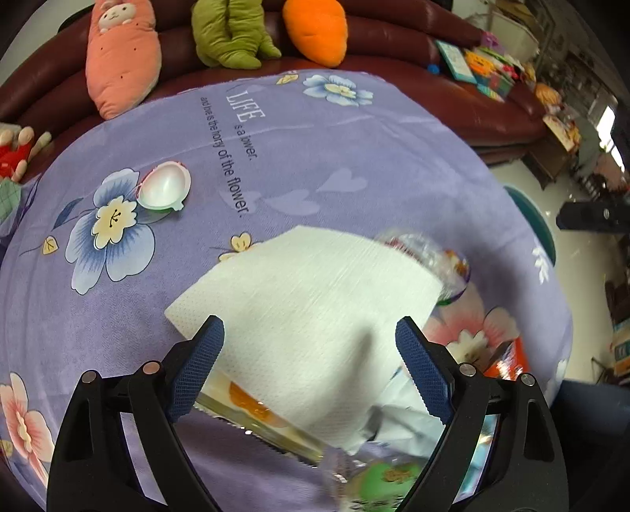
Question: What's the straight distance from the spot at (x=188, y=169) over to the spot at (x=506, y=162), in metres? Round it. Just the number.
Answer: 2.02

Question: The spot at (x=188, y=169): less than 0.1 meters from camera?
Answer: No

Question: How far off is the spot at (x=506, y=162) from whoever took this picture, in metres? Round it. Just the number.
Answer: 1.26

Question: farther from camera: the spot at (x=463, y=232) or the spot at (x=371, y=281)?
Answer: spot at (x=463, y=232)

Question: What depth would a depth sensor at the camera report for the spot at (x=394, y=448), in metres? Round it. Just the number.
Answer: 0.11

Question: Give the depth of the spot at (x=118, y=147) relative to the camera. Report lengths in metres. Round it. Just the number.
Answer: 0.26

Question: depth from camera for the spot at (x=381, y=303)
Report lengths in metres. Round it. Just the number.
Answer: 0.15

